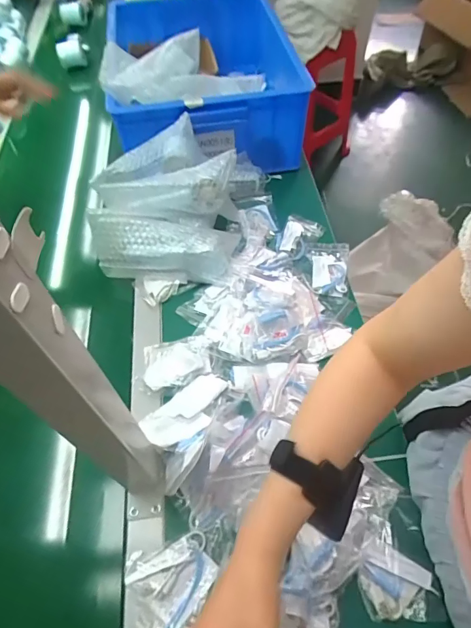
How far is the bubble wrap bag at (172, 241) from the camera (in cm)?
62.8
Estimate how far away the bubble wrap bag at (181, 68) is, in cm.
68.5
